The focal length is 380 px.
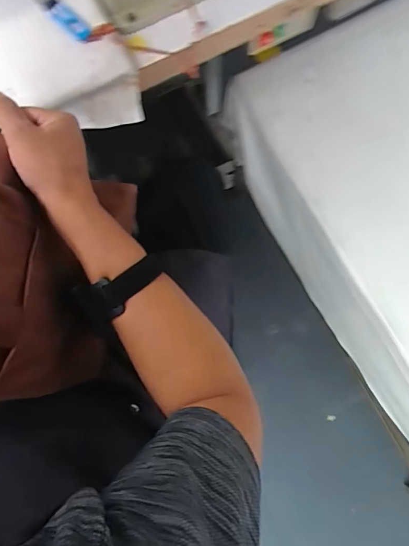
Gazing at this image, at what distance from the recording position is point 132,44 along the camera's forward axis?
472mm

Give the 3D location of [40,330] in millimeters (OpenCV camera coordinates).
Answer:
(-154, 54, 362)

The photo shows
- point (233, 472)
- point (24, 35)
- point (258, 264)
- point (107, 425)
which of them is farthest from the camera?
point (258, 264)

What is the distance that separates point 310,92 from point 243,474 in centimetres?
67.4

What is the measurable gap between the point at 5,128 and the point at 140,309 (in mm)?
193

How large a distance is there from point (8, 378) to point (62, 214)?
0.150 m

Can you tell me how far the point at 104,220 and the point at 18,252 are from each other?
0.082 m

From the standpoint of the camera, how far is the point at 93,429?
37.3cm

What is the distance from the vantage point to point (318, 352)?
1138 mm

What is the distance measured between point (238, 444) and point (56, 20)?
1.714ft

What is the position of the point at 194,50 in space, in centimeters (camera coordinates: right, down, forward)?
(-1.4, -29.5, 49.5)

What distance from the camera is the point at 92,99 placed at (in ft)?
1.570

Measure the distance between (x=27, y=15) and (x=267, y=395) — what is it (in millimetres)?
1135

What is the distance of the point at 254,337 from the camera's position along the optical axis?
3.962 ft

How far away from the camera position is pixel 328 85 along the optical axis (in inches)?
27.76

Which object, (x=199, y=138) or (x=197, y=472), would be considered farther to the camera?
(x=199, y=138)

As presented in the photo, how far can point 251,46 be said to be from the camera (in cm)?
57.0

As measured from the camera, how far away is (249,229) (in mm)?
1126

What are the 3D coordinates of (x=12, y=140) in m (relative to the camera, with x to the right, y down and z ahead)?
(-0.165, -0.114, 0.326)

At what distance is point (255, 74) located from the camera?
27.77 inches

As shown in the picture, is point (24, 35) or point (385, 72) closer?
point (24, 35)

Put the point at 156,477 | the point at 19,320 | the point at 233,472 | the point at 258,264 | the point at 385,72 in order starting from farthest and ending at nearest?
the point at 258,264
the point at 385,72
the point at 19,320
the point at 233,472
the point at 156,477

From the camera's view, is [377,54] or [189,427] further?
[377,54]
